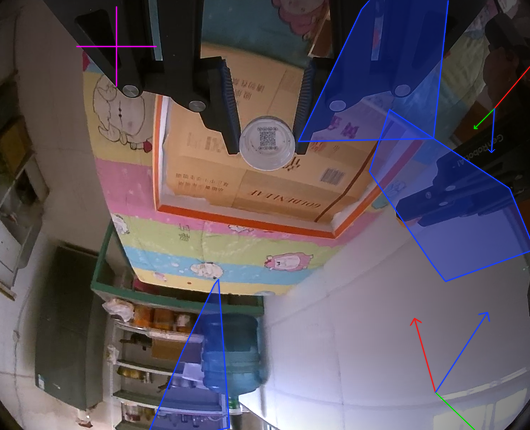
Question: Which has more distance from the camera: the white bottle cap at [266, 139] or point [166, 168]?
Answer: point [166, 168]

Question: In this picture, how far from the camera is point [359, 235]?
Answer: ~454 millimeters

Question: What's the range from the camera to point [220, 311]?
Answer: ~889 millimeters

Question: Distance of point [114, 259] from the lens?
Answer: ~1632 millimeters

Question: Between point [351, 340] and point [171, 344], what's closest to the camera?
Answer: point [351, 340]

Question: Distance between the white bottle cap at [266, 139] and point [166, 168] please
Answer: ~200 millimeters

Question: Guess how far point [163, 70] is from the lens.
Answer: ~60 millimeters

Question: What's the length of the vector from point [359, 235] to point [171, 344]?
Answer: ~951 millimeters

